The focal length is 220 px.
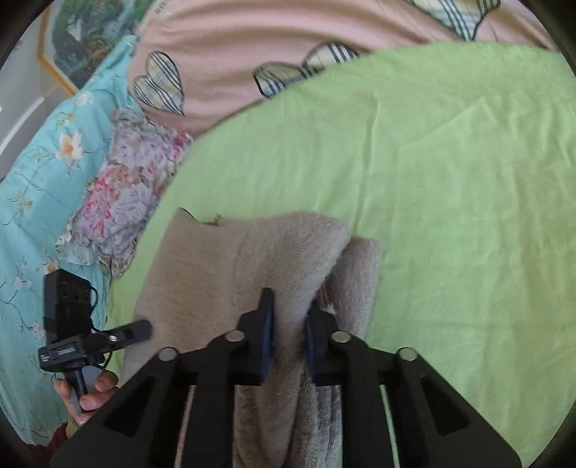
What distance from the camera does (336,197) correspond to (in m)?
0.185

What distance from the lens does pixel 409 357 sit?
2.48 inches

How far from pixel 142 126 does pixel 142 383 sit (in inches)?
26.06

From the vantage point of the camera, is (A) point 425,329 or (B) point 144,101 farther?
(B) point 144,101

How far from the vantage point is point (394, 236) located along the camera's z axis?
0.145 meters

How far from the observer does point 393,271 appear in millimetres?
136

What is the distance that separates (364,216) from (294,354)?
113mm

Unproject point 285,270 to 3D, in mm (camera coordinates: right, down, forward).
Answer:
(0, 18, 118)

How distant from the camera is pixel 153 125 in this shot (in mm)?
484

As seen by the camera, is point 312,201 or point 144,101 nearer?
point 312,201

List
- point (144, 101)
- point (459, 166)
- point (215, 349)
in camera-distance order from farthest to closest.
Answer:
1. point (144, 101)
2. point (459, 166)
3. point (215, 349)

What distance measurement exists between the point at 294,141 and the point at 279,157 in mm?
29

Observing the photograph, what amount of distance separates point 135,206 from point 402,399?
599mm

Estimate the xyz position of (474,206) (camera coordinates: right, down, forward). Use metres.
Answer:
(0.140, -0.023, 0.120)

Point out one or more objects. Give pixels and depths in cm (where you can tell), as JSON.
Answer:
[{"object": "floral cloth", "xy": [122, 194], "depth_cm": 43.6}, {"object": "green sheet", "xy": [450, 198], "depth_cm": 13.3}, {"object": "turquoise flowered cover", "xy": [36, 187]}]

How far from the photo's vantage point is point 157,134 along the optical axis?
496 millimetres

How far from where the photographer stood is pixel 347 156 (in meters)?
0.199

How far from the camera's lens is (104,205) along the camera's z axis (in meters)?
0.407
